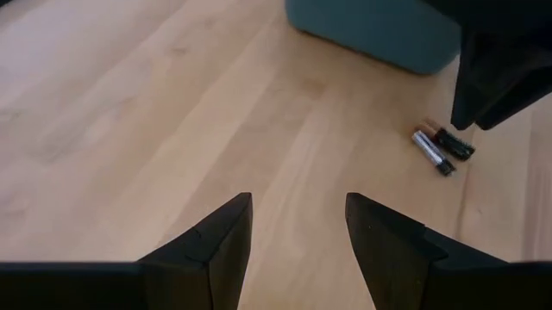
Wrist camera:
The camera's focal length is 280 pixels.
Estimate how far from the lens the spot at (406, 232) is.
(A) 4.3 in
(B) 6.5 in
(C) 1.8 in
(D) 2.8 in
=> D
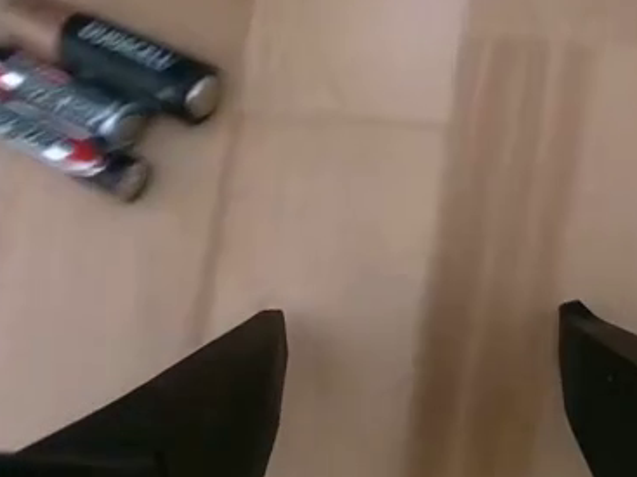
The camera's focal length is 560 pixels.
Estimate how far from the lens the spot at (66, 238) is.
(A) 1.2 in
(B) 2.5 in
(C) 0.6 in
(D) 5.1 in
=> D
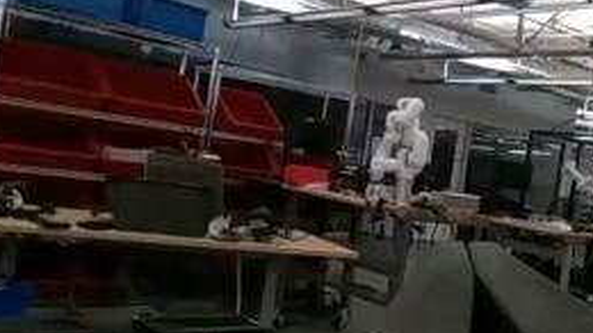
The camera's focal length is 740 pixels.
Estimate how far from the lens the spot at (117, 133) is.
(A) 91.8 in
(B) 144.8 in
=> B
